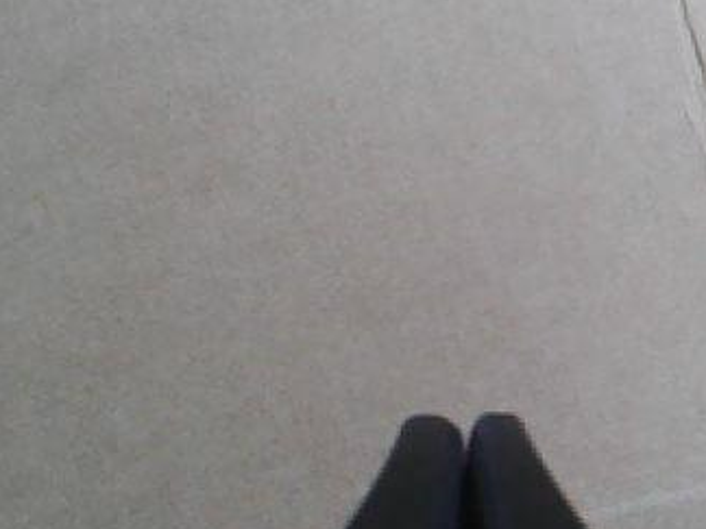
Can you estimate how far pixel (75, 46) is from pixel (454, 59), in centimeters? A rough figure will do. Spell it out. eight centimetres
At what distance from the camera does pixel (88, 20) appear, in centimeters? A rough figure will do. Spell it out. twenty-three centimetres
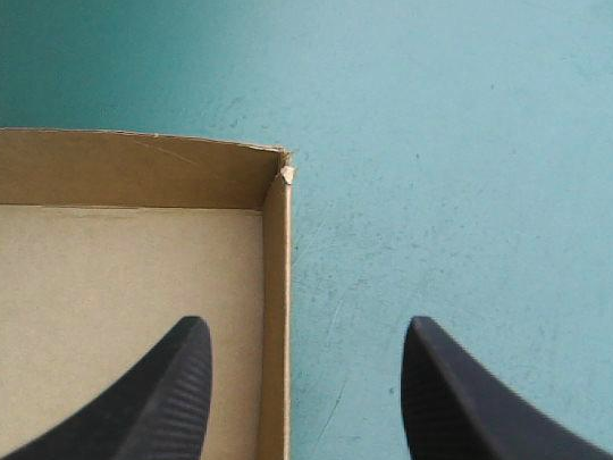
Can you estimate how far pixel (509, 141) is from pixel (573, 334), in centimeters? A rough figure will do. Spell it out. fifteen centimetres
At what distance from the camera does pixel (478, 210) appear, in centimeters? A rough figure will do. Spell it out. forty-two centimetres
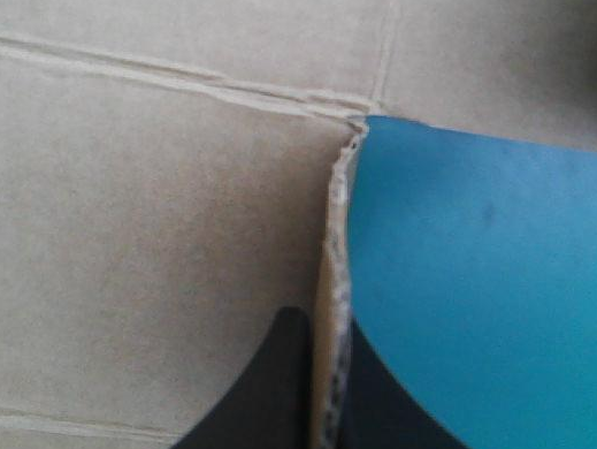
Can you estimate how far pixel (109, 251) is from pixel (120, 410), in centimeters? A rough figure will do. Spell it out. five centimetres
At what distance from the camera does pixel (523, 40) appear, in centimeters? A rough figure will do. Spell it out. thirteen centimetres
